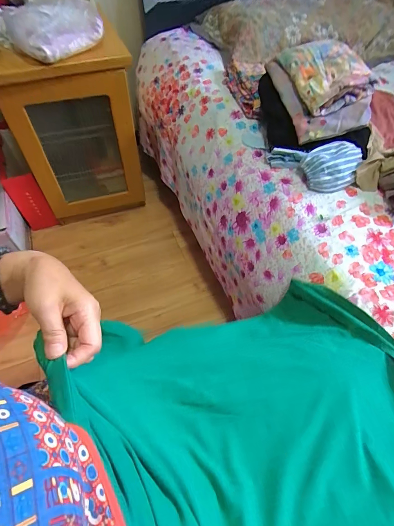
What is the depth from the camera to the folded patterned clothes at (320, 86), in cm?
63.9
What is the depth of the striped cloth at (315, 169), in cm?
62.0
